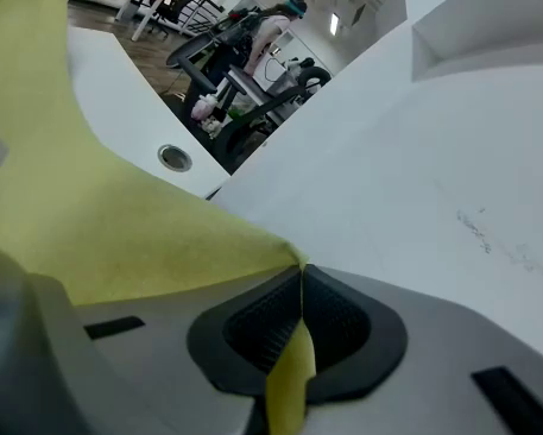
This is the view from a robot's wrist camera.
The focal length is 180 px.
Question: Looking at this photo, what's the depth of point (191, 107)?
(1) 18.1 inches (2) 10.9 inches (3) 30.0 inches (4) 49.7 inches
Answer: (3) 30.0 inches

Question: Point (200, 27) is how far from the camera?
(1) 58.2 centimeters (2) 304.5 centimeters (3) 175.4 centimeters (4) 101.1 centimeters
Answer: (2) 304.5 centimeters

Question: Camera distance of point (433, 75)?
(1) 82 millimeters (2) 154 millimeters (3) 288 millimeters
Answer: (3) 288 millimeters

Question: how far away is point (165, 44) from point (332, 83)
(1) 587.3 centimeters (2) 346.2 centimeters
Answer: (2) 346.2 centimeters

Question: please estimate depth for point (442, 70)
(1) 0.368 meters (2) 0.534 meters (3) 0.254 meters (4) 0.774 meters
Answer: (3) 0.254 meters

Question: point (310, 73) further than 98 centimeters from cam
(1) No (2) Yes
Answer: (1) No

